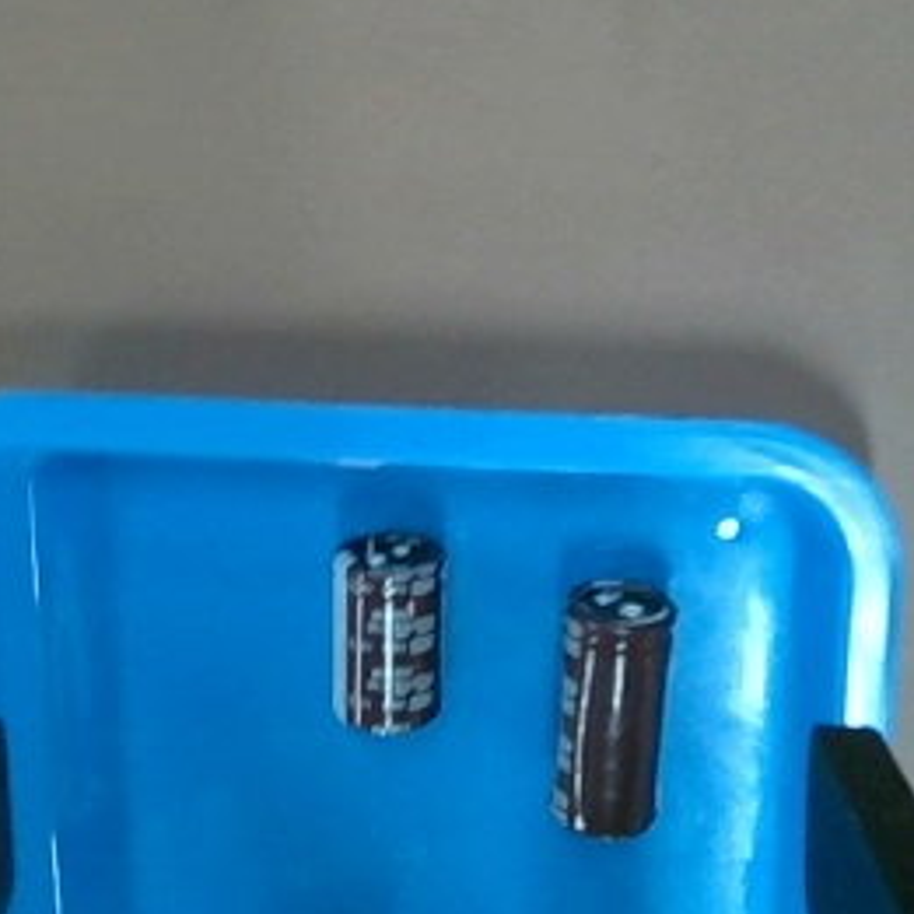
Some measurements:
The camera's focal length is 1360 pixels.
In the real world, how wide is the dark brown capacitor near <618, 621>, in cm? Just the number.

2.7

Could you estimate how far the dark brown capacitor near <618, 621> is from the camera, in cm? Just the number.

34.8

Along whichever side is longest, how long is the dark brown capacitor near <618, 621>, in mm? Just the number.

66

